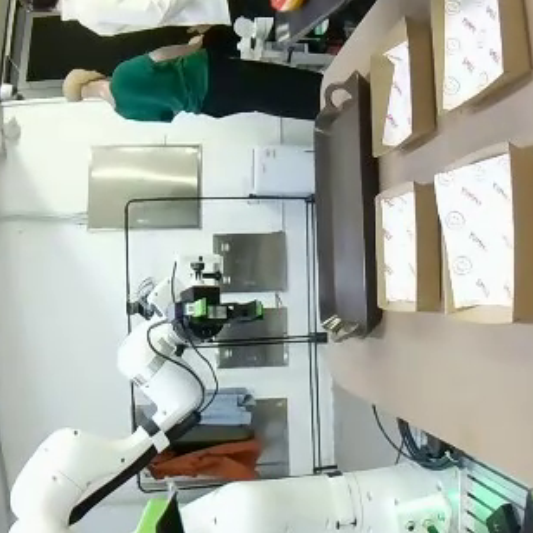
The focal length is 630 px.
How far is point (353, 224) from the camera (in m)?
0.943
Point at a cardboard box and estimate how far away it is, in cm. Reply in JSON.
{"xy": [412, 33], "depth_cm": 64.8}
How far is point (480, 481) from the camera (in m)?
0.901
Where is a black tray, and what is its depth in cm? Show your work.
Position in the image: (346, 172)
Endpoints: (344, 82), (350, 336)
Size in pixels = sqrt((350 - 344)**2 + (336 - 82)**2) = 254 px
Real size ~ 39.8 cm
Distance from the camera = focal length * real size / size in pixels = 630 * 39.8 / 254 = 98.7 cm
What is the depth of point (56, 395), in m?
3.865
